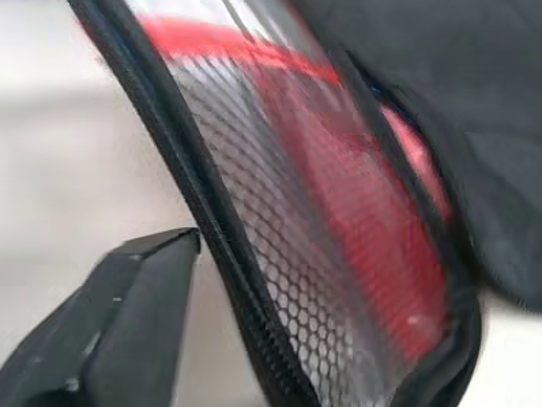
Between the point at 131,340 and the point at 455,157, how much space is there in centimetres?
18.0

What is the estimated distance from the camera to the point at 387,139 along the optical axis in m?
0.202

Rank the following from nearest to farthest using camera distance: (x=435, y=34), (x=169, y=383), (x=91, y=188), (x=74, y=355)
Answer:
(x=74, y=355), (x=169, y=383), (x=91, y=188), (x=435, y=34)

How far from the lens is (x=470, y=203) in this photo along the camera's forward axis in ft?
0.689

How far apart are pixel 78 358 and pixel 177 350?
3.0 cm

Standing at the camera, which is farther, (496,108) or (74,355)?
(496,108)

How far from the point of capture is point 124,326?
0.232 ft

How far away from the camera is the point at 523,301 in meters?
0.196

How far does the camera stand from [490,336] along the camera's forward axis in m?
0.191

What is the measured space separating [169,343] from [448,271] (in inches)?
5.10

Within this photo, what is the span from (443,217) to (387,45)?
9.6 cm

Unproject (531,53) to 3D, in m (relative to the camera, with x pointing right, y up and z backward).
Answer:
(0.142, 0.082, -0.278)

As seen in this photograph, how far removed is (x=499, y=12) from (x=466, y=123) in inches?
3.89

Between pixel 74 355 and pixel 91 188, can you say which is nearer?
pixel 74 355

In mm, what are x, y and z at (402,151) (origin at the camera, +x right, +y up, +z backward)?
(51, 20, -205)

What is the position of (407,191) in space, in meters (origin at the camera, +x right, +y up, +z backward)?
(0.051, 0.005, -0.194)

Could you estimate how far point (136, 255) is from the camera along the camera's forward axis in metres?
0.081

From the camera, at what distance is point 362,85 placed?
0.217 m

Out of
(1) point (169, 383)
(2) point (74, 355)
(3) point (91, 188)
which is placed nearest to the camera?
(2) point (74, 355)

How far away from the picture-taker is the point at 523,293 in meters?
0.198

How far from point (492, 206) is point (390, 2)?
12.4 centimetres

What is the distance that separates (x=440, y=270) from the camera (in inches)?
7.38
